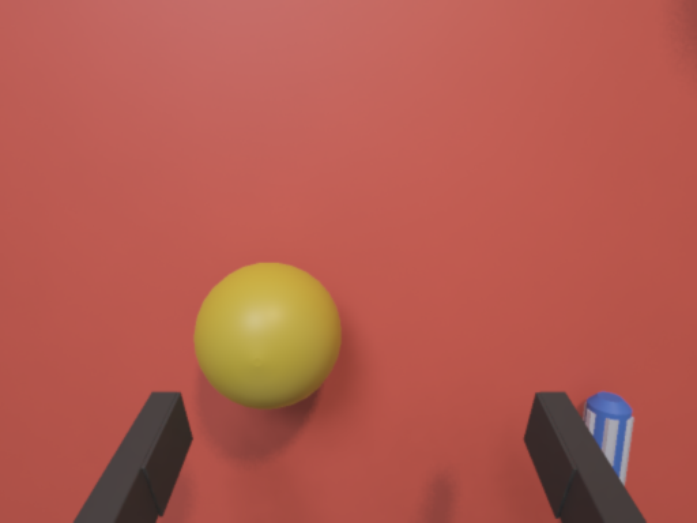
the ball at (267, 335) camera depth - 11 cm
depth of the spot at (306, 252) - 15 cm
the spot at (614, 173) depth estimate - 15 cm
